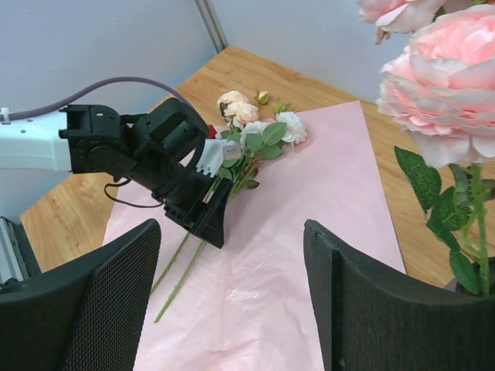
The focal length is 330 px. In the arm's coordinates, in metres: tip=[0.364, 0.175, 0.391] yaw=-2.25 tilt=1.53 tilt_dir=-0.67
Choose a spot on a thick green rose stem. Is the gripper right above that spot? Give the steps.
Thick green rose stem: pixel (483, 263)
Spot straight below the gripper: (313, 367)
Gap right in the picture ≈ 0.148 m
Gap up in the picture ≈ 0.025 m
Picture right, in the arm's axes = (cos(yaw), sin(yaw)) = (cos(-2.25), sin(-2.25)) = (-0.628, -0.778)
Picture up, in the arm's axes = (-sin(yaw), cos(yaw)) = (0.778, -0.628)
Move = gap right * picture right + gap up * picture up = 0.148 * (-0.628, -0.778) + 0.025 * (0.778, -0.628) = (-0.073, -0.131) m
Goal = tip + move = (0.364, 0.175) + (-0.073, -0.131) = (0.291, 0.044) m
Distance to move = sqrt((-0.073)^2 + (-0.131)^2) = 0.150 m
Lined up (within 0.02 m)? 0.150 >= 0.02, so no
